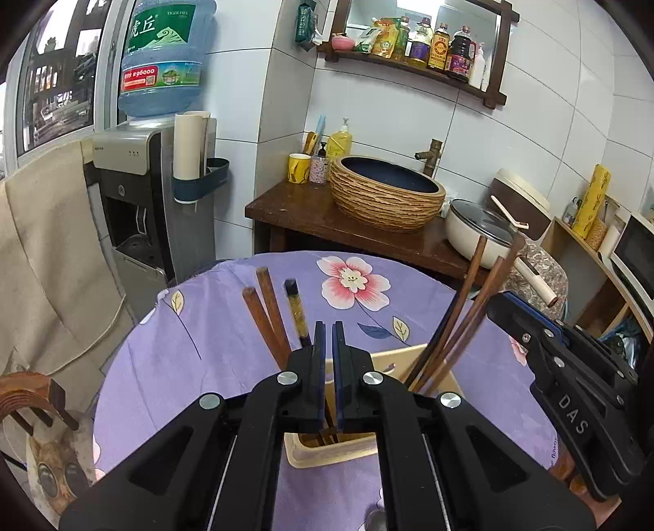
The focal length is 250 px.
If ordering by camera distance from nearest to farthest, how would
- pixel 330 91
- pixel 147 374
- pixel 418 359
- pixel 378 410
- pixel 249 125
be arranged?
pixel 378 410 < pixel 418 359 < pixel 147 374 < pixel 249 125 < pixel 330 91

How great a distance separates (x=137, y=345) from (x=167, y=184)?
0.44 meters

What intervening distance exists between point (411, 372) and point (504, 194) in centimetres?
85.2

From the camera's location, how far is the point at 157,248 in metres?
0.61

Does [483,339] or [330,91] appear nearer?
[483,339]

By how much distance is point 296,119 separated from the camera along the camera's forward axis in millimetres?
853

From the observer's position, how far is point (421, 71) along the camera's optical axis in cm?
68.2

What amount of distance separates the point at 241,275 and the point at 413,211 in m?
0.48

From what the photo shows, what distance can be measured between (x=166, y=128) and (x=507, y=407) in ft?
3.02

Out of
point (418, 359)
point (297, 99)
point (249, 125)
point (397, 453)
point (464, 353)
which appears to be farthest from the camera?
point (297, 99)

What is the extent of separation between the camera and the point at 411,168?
3.170 feet

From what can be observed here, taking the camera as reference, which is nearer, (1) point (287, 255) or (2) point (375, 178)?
(1) point (287, 255)

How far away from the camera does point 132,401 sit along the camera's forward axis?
0.723ft

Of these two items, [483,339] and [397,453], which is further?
[483,339]

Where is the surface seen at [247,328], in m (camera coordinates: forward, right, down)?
(0.367, -0.122, 0.100)

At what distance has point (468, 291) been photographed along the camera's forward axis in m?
0.19

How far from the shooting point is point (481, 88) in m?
0.63

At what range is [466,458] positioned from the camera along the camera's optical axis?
0.136 ft

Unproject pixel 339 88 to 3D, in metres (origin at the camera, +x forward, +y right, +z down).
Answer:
(0.848, 0.050, -0.716)

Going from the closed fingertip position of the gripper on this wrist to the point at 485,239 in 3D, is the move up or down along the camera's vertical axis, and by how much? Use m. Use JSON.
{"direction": "up", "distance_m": 0.056}

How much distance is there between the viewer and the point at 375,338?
400 millimetres

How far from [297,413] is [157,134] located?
2.111 ft

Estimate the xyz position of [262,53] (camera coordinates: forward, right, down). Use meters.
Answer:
(0.499, -0.178, -0.584)

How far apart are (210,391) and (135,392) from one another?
0.372ft

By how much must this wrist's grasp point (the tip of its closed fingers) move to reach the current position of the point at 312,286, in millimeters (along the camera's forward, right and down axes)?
(339, -27, 8)

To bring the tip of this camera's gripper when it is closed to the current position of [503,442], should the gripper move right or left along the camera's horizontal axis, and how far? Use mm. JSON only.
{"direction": "right", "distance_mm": 49}

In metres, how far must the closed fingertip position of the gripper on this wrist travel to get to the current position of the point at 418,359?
0.13
